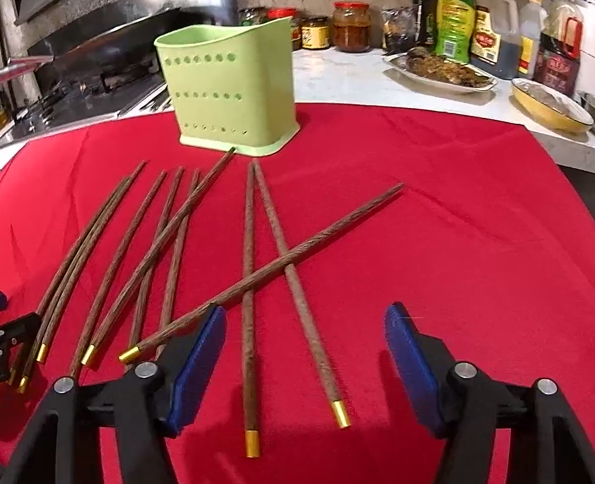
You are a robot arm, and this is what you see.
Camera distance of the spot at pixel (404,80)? The depth is 0.47m.
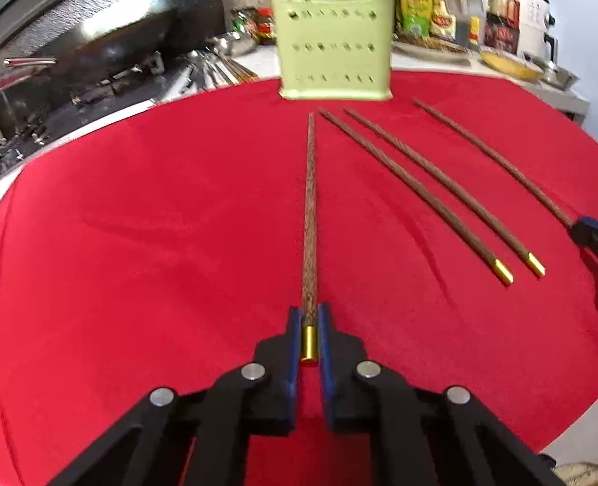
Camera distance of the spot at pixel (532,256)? The depth is 0.14m.
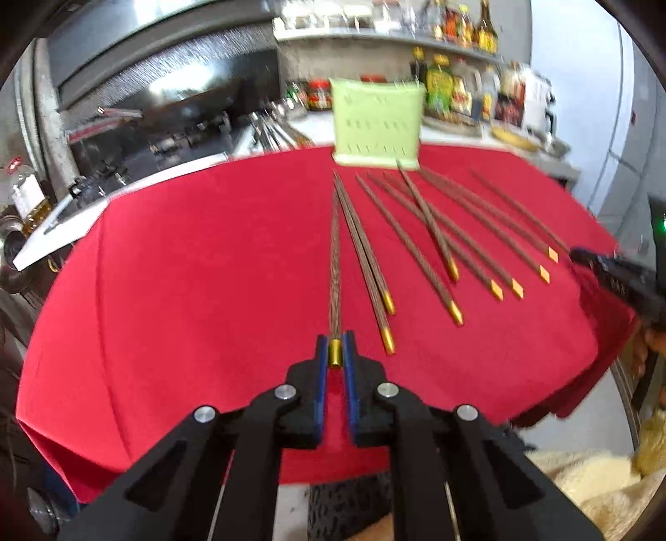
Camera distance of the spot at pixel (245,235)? The depth is 0.27m.
